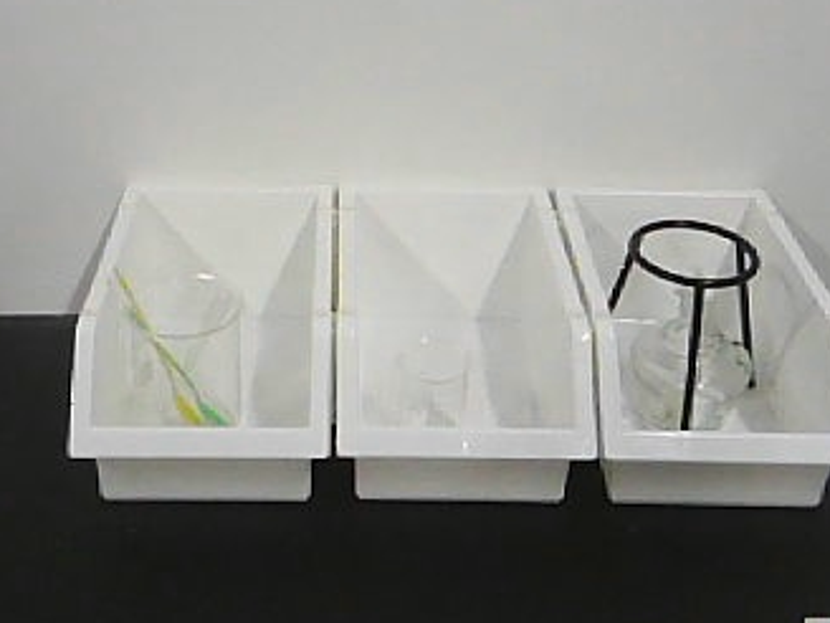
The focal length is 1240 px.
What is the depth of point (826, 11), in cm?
87.3
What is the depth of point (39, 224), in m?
0.93
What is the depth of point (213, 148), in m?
0.91
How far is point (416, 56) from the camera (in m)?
0.88
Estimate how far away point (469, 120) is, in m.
0.90
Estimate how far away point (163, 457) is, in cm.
73.9
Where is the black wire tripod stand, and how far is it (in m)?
(684, 221), 0.910 m
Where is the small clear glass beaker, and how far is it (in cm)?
(431, 383), 87.5 cm
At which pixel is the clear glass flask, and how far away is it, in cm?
(659, 371), 87.5 cm
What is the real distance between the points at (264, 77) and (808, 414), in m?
0.43
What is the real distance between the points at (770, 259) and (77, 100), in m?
0.50
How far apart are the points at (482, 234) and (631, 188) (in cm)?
11.4
